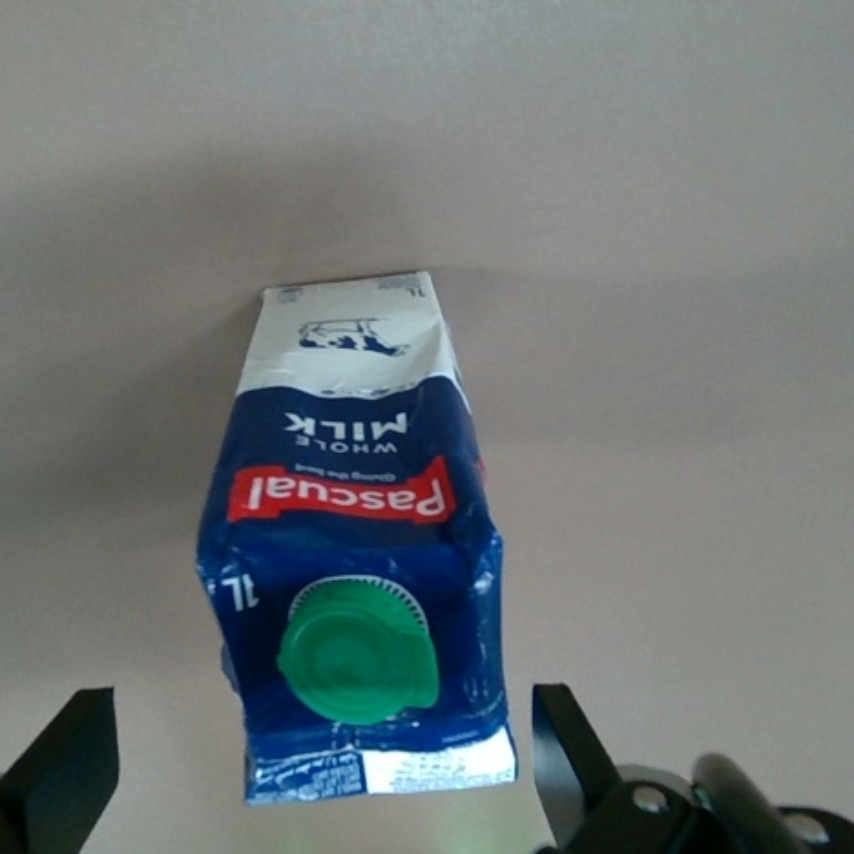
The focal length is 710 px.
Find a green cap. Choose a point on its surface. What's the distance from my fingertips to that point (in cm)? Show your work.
Where the fingertips would meet: at (324, 698), depth ≈ 16.4 cm
Green cap: at (356, 657), depth ≈ 14.9 cm
Forward = object depth - fingertip depth = 14.9 - 16.4 = -1.5 cm
Right of the fingertips ≈ 0.8 cm
Down from the fingertips ≈ -1.4 cm
Total distance = √(forward² + right² + down²) = √((-1.5)² + 0.8² + (-1.4)²) = 2.2 cm
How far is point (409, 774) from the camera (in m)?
0.169
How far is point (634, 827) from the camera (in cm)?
9.8
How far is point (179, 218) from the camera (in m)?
0.302
